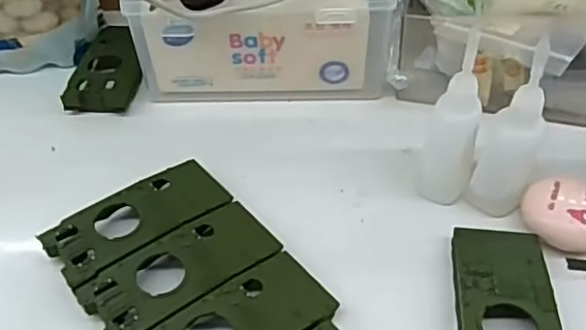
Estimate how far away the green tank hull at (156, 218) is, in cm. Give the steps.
Edges: (50, 257), (205, 169)
Physical size ≈ 10.5 cm
Size in the image = √((205 − 50)² + (257 − 169)²) = 178 px
Focal length ≈ 610 px
Distance from the camera = focal length × physical size / size in the image = 610 × 10.5 / 178 = 36.0 cm
